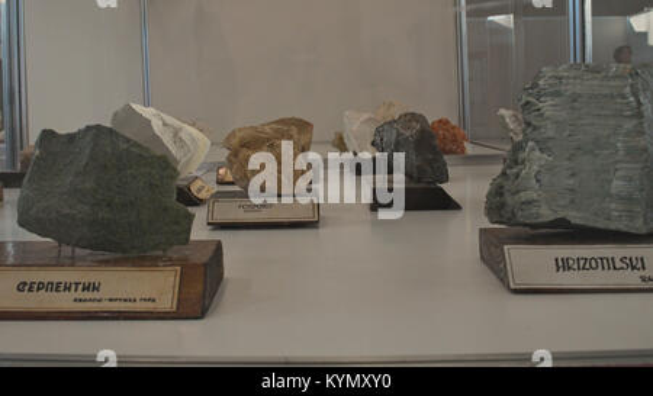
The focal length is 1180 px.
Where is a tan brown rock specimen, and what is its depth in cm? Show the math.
Pixel: (266, 144)
Endpoints: (227, 163), (312, 126)
Apparent size = sqrt((312 - 227)^2 + (163 - 126)^2) = 93 px
Real size ≈ 12.2 cm
Depth = focal length * real size / apparent size = 1180 * 12.2 / 93 = 154.8 cm
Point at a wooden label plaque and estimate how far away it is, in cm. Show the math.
Pixel: (259, 212)
Endpoints: (209, 209), (318, 215)
Apparent size = sqrt((318 - 209)^2 + (215 - 209)^2) = 109 px
Real size ≈ 12.7 cm
Depth = focal length * real size / apparent size = 1180 * 12.7 / 109 = 137.5 cm
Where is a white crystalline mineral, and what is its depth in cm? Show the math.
Pixel: (163, 135)
Endpoints: (116, 112), (205, 157)
Apparent size = sqrt((205 - 116)^2 + (157 - 112)^2) = 100 px
Real size ≈ 12.3 cm
Depth = focal length * real size / apparent size = 1180 * 12.3 / 100 = 145.1 cm
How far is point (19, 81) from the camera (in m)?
1.928
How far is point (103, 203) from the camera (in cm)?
102.9
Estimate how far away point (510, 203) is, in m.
1.076
